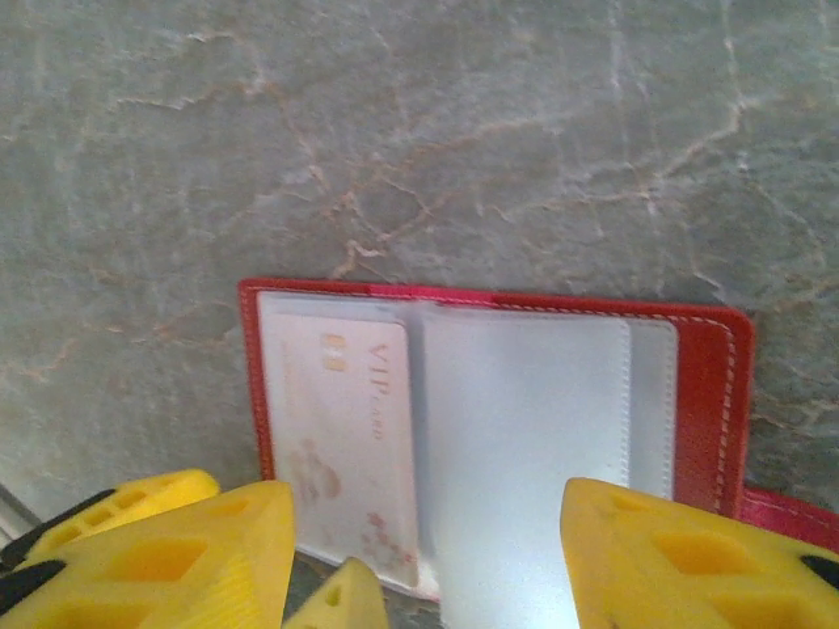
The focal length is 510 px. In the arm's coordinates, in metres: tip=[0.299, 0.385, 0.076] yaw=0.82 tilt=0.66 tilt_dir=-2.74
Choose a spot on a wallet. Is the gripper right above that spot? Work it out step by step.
Wallet: pixel (715, 393)
Spot straight below the gripper: (536, 414)
Gap right in the picture ≈ 0.040 m
Gap up in the picture ≈ 0.013 m
Picture right, in the arm's axes = (cos(yaw), sin(yaw)) = (cos(0.82), sin(0.82)) = (0.682, 0.731)
Picture up, in the arm's axes = (-sin(yaw), cos(yaw)) = (-0.731, 0.682)
Move = gap right × picture right + gap up × picture up = 0.040 × (0.682, 0.731) + 0.013 × (-0.731, 0.682) = (0.018, 0.038) m
Target = tip + move = (0.299, 0.385) + (0.018, 0.038) = (0.317, 0.423) m
Distance to move = √(0.018² + 0.038²) = 0.042 m
Lined up (within 0.02 m)? 0.042 ≥ 0.02, so no
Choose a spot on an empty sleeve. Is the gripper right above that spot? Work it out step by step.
Empty sleeve: pixel (525, 446)
Spot straight below the gripper: (536, 414)
Gap right in the picture ≈ -0.002 m
Gap up in the picture ≈ -0.009 m
Picture right, in the arm's axes = (cos(yaw), sin(yaw)) = (cos(0.82), sin(0.82)) = (0.682, 0.731)
Picture up, in the arm's axes = (-sin(yaw), cos(yaw)) = (-0.731, 0.682)
Move = gap right × picture right + gap up × picture up = -0.002 × (0.682, 0.731) + (-0.009) × (-0.731, 0.682) = (0.005, -0.008) m
Target = tip + move = (0.299, 0.385) + (0.005, -0.008) = (0.304, 0.377) m
Distance to move = √(0.005² + (-0.008)²) = 0.009 m
Lined up (within 0.02 m)? 0.009 < 0.02, so yes
